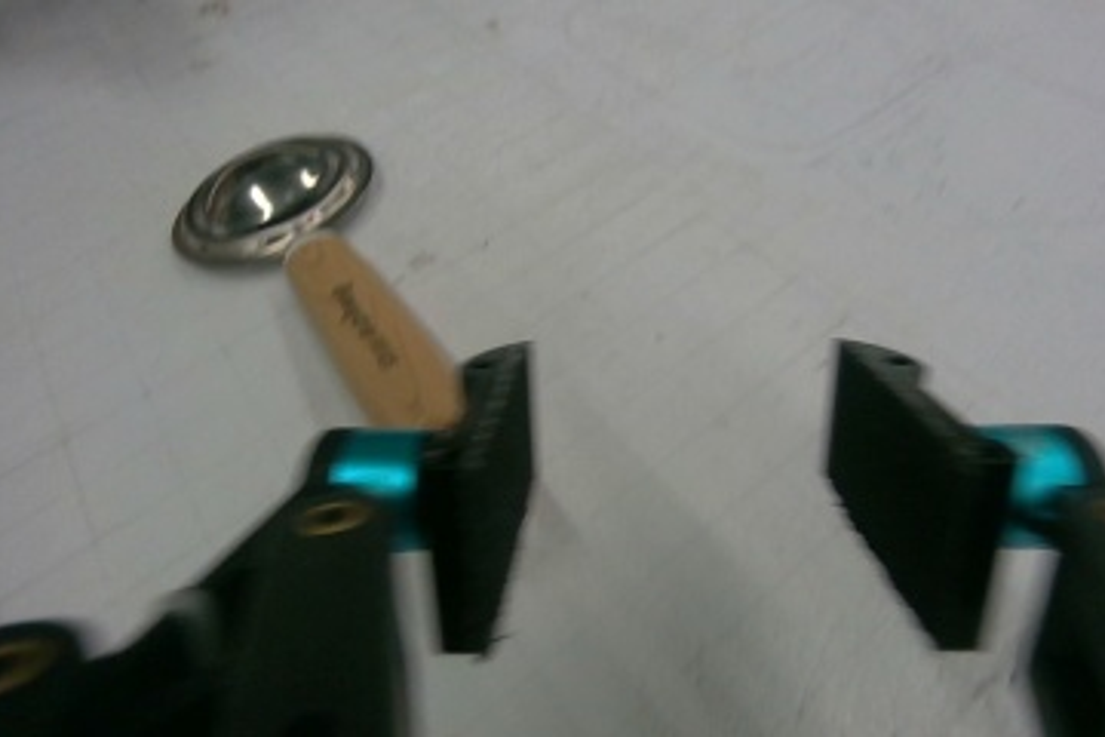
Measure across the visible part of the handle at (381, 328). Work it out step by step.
Real span ≈ 2.3 cm
Opposite edges: (334, 361), (408, 311)
Span in the image = √((408 − 334)² + (361 − 311)²) = 89 px
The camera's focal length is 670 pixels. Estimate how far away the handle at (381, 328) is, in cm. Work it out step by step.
Distance from the camera = focal length × real span / span in the image = 670 × 2.3 / 89 = 17.3 cm
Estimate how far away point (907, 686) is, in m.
0.134
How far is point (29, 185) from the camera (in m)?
0.267
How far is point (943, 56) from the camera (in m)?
0.254
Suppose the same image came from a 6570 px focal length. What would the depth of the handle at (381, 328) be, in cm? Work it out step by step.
Distance from the camera = focal length × real span / span in the image = 6570 × 2.3 / 89 = 169.8 cm
